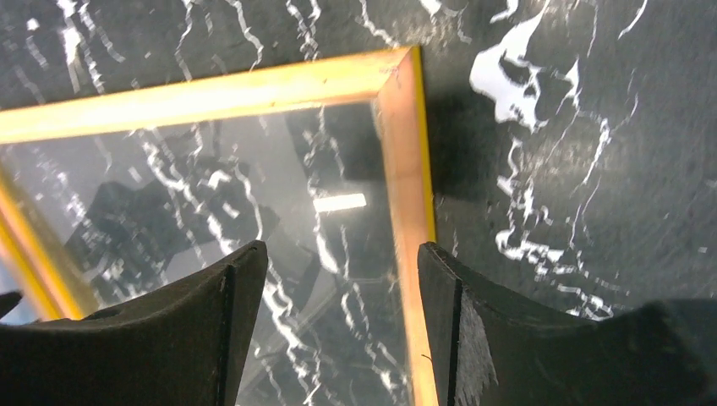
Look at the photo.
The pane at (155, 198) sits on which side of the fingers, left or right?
Left, I think.

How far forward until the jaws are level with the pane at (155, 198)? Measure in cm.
7.4 cm along the approach axis.

